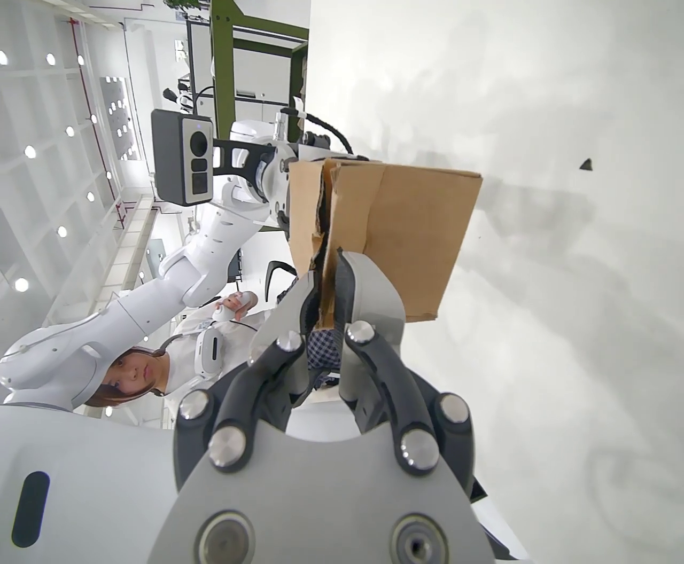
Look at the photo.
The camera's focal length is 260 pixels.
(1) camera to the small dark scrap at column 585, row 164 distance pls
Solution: 5.8 inches
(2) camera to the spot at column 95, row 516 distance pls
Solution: 8.9 inches
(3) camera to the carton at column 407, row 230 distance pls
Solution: 5.2 inches
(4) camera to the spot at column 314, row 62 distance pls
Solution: 18.5 inches
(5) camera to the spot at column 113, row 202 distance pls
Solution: 218.2 inches
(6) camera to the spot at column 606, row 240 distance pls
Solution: 5.6 inches
